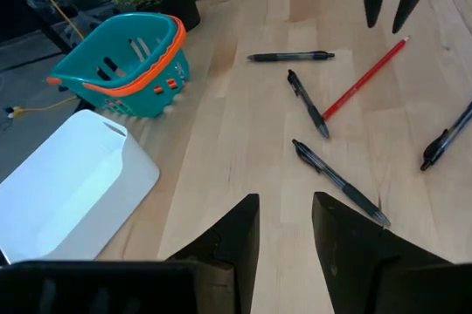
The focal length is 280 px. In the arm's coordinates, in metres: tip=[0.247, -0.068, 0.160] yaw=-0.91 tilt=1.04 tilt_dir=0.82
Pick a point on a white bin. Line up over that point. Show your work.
White bin: pixel (51, 216)
Going straight down, the gripper lands at: (321, 303)
Offset right in the image ≈ -0.368 m
Offset up in the image ≈ 0.136 m
Image right, in the arm's axes = (cos(yaw), sin(yaw)) = (cos(-0.91), sin(-0.91)) = (0.614, -0.790)
Image up, in the arm's axes = (-sin(yaw), cos(yaw)) = (0.790, 0.614)
Move = offset right × image right + offset up × image up = -0.368 × (0.614, -0.790) + 0.136 × (0.790, 0.614) = (-0.119, 0.374) m
New position = tip + move = (0.247, -0.068) + (-0.119, 0.374) = (0.128, 0.306) m
Distance to move = √((-0.119)² + 0.374²) = 0.392 m
Lined up before the move (within 0.02 m)? 0.392 ≥ 0.02, so no
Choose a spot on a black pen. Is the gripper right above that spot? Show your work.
Black pen: pixel (301, 92)
Going straight down, the gripper lands at: (321, 303)
Offset right in the image ≈ 0.011 m (measured in the arm's xy plane; from this camera angle, the point appears left of the landing spot)
Offset up in the image ≈ 0.255 m
Image right, in the arm's axes = (cos(yaw), sin(yaw)) = (cos(-0.91), sin(-0.91)) = (0.614, -0.790)
Image up, in the arm's axes = (-sin(yaw), cos(yaw)) = (0.790, 0.614)
Move = offset right × image right + offset up × image up = 0.011 × (0.614, -0.790) + 0.255 × (0.790, 0.614) = (0.208, 0.148) m
New position = tip + move = (0.247, -0.068) + (0.208, 0.148) = (0.455, 0.080) m
Distance to move = √(0.208² + 0.148²) = 0.255 m
Lined up (within 0.02 m)? 0.255 ≥ 0.02, so no
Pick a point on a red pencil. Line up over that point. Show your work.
Red pencil: pixel (378, 65)
Going straight down, the gripper lands at: (321, 303)
Offset right in the image ≈ 0.115 m
Offset up in the image ≈ 0.272 m
Image right, in the arm's axes = (cos(yaw), sin(yaw)) = (cos(-0.91), sin(-0.91)) = (0.614, -0.790)
Image up, in the arm's axes = (-sin(yaw), cos(yaw)) = (0.790, 0.614)
Move = offset right × image right + offset up × image up = 0.115 × (0.614, -0.790) + 0.272 × (0.790, 0.614) = (0.285, 0.076) m
New position = tip + move = (0.247, -0.068) + (0.285, 0.076) = (0.532, 0.008) m
Distance to move = √(0.285² + 0.076²) = 0.295 m
Lined up before the move (within 0.02 m)? 0.295 ≥ 0.02, so no
